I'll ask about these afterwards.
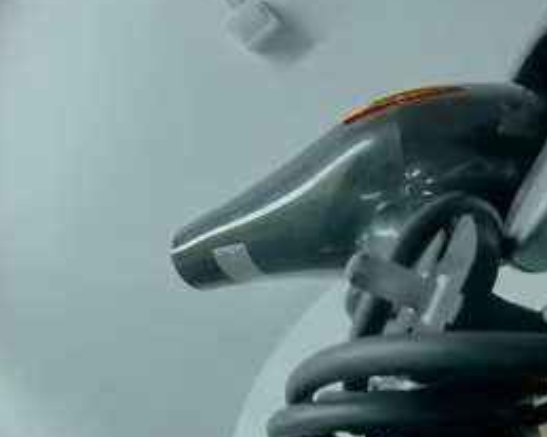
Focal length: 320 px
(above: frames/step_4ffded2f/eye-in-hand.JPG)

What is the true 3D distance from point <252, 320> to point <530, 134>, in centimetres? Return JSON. {"answer_cm": 98.2}
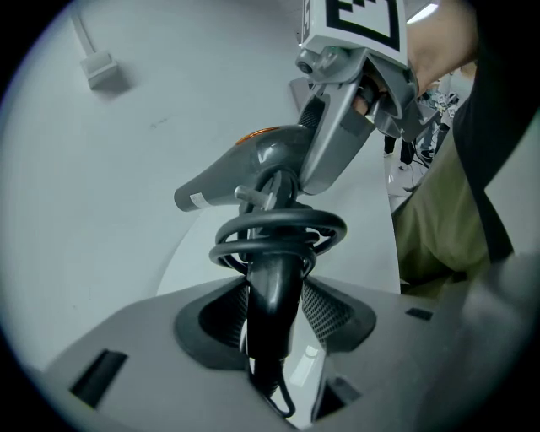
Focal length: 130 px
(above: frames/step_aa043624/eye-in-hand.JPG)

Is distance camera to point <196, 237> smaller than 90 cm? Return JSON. {"answer": true}
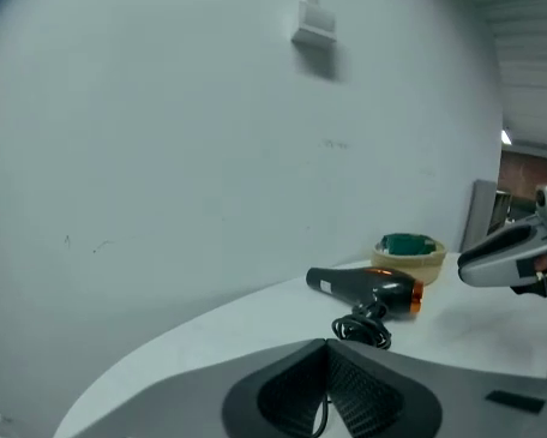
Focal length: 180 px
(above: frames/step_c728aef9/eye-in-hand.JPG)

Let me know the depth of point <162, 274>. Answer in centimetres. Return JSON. {"answer_cm": 34.3}
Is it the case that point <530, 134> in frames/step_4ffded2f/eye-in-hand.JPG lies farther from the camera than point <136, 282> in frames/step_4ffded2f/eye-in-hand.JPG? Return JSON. {"answer": false}
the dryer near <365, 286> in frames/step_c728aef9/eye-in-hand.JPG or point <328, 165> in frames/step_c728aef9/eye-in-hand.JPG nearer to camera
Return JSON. {"answer": "dryer near <365, 286> in frames/step_c728aef9/eye-in-hand.JPG"}
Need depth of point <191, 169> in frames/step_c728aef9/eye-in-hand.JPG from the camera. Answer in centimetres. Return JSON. {"answer_cm": 33.0}
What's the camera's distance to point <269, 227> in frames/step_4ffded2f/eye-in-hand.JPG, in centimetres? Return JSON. {"answer_cm": 17.2}
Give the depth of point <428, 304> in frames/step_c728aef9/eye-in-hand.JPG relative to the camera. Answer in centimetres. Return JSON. {"answer_cm": 25.7}
